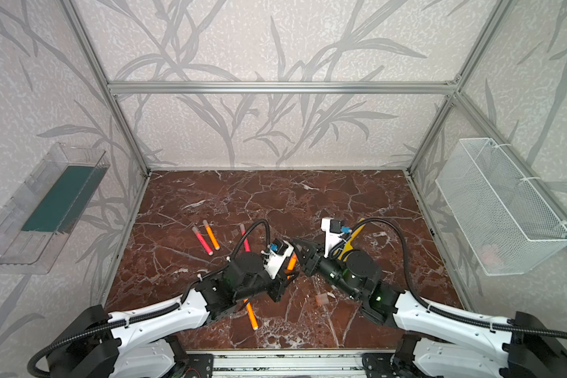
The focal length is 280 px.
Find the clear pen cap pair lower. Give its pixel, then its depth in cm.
(322, 299), 86.8 cm
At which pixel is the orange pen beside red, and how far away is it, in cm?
(206, 223), 105.1 cm
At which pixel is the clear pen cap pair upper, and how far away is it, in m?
(320, 300), 0.869 m
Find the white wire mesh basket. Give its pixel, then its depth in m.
(511, 225), 0.634 m
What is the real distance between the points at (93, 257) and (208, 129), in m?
0.607
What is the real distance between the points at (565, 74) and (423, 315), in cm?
64.8
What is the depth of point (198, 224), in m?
1.055
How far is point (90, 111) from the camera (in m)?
0.914
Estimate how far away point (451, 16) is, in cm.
82.5
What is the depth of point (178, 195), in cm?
115.0
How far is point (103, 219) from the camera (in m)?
0.984
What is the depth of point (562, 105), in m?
0.651
